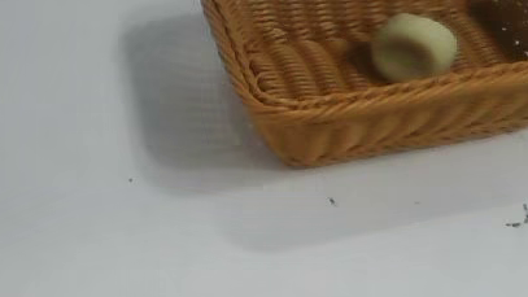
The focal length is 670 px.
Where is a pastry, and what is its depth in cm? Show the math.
Location: (411, 44)
Endpoints: (371, 53), (456, 39)
Span in the image = √((456 - 371)² + (53 - 39)²) = 86 px
Actual span ≈ 5.8 cm
Depth = focal length · actual span / span in the image = 670 · 5.8 / 86 = 45.2 cm
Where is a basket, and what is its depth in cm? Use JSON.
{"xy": [398, 119], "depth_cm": 40.3}
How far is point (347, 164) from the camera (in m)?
0.450
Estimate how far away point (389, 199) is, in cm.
43.4
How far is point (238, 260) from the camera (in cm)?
40.4
